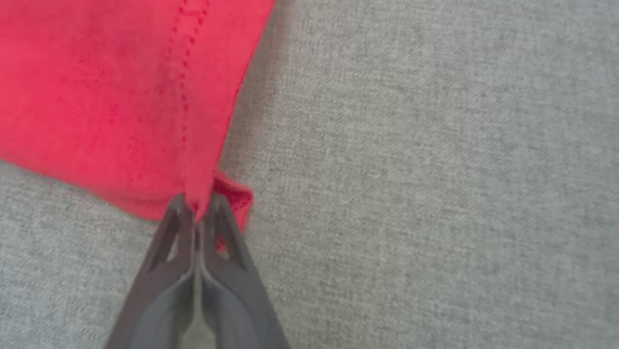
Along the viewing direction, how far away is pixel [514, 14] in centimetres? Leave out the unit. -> 14.4
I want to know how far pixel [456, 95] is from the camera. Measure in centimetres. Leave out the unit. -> 12.7
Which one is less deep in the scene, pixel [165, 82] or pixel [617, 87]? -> pixel [165, 82]
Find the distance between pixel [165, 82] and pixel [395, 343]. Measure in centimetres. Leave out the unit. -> 8.4
